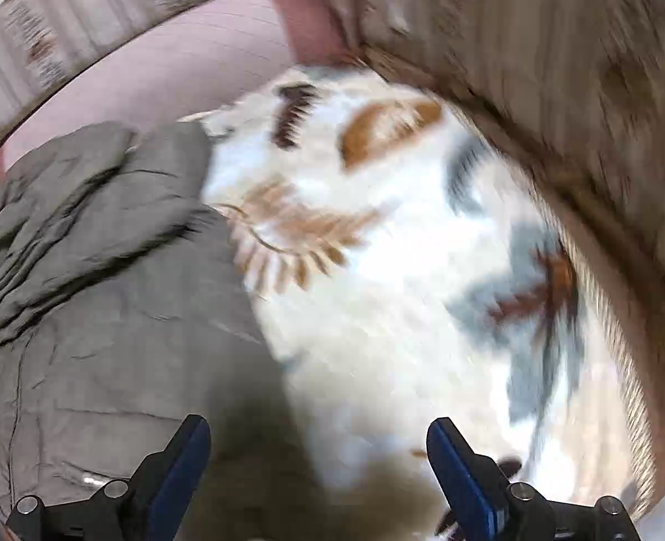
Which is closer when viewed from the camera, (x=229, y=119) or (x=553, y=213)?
(x=553, y=213)

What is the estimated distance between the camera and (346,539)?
0.139 m

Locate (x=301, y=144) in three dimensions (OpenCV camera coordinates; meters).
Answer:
(-0.033, -0.144, 0.367)

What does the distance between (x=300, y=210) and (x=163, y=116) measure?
1.387 ft

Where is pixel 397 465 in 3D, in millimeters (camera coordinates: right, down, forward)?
(36, 103, 160)

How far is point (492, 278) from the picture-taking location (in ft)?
0.720

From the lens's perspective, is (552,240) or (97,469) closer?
(97,469)

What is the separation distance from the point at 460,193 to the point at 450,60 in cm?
20.6

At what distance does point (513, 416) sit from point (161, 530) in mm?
184

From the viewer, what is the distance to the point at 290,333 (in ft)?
0.738

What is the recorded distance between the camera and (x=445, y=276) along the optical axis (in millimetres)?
228

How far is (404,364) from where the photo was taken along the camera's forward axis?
19.4 cm

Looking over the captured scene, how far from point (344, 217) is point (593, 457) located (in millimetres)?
258

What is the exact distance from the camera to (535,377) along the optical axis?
175mm

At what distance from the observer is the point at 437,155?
0.313 metres

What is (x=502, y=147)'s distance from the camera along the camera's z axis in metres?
0.300

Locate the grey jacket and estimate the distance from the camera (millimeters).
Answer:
(91, 334), 227 millimeters

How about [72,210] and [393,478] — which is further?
[72,210]
